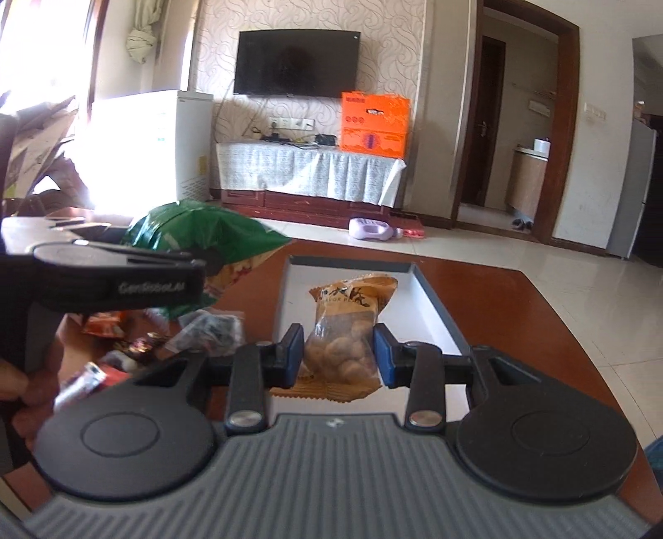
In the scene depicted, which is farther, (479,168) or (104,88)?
(479,168)

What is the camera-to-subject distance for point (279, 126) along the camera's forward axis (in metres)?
2.37

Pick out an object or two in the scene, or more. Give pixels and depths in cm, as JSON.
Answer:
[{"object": "brown table", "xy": [550, 357], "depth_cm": 30.2}]

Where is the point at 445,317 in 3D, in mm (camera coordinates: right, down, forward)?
(113, 62, 303)

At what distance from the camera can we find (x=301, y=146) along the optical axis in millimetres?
2102

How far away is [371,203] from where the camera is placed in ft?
6.69

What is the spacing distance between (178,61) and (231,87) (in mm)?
706

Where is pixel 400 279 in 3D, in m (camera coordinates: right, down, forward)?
(0.089, 0.029, 0.421)

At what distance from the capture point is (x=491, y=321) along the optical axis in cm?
37.5

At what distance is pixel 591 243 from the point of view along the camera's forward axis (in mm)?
2441

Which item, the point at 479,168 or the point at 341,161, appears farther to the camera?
the point at 479,168

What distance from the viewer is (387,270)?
42.7cm

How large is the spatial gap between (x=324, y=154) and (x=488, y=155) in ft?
8.68

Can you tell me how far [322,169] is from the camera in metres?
2.00

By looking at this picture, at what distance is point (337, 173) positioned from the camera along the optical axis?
198.6 centimetres

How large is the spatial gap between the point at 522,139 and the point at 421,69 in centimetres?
222.7

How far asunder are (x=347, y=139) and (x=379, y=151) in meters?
0.23

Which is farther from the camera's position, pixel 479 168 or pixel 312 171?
pixel 479 168
